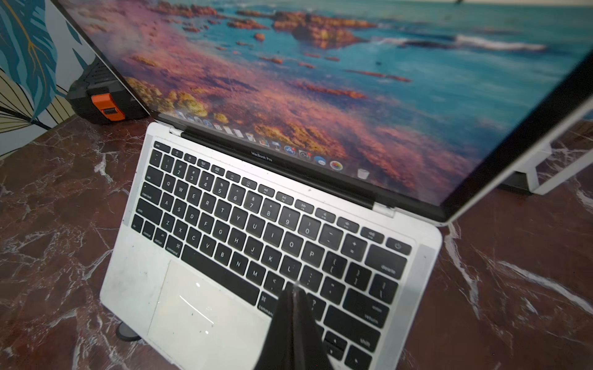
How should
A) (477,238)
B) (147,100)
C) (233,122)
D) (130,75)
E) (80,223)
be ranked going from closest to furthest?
(233,122) → (130,75) → (147,100) → (477,238) → (80,223)

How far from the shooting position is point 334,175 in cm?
16.5

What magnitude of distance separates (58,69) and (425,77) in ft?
2.54

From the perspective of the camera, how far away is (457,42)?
0.235ft

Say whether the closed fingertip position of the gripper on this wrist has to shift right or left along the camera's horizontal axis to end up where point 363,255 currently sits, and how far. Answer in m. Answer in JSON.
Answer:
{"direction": "right", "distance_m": 0.054}

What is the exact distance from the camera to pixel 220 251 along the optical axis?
20.4 cm

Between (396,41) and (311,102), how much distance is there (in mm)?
51

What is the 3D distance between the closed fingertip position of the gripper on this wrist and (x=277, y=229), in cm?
9.0

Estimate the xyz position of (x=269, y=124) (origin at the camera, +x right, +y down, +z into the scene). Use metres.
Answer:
(-0.016, -0.040, 0.154)

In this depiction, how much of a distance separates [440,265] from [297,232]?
20.4 centimetres

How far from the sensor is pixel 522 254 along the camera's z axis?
10.05 inches

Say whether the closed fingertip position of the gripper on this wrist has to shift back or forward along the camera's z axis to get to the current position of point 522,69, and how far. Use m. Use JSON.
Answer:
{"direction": "back", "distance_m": 0.026}

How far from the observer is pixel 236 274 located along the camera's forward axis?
0.20 m

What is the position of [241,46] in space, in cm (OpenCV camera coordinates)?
(-2.8, -6.9, 11.4)

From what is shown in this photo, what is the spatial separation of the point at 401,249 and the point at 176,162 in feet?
0.76

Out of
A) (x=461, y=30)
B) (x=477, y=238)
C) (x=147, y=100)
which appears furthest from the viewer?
(x=477, y=238)

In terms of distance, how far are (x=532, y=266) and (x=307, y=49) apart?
0.35 meters

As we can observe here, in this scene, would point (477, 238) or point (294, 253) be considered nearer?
point (294, 253)

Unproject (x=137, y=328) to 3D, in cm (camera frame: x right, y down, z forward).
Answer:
(-17.4, 15.5, 23.5)

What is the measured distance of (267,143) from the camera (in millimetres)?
175

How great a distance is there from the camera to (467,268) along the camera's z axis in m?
0.25

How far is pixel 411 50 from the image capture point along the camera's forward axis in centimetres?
8.0

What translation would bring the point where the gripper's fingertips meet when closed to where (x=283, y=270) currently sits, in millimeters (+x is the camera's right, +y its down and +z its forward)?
(-8, 21, 85)

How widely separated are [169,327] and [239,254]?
115mm

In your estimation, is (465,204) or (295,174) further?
(295,174)

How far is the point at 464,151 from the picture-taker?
0.330 ft

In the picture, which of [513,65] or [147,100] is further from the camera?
[147,100]
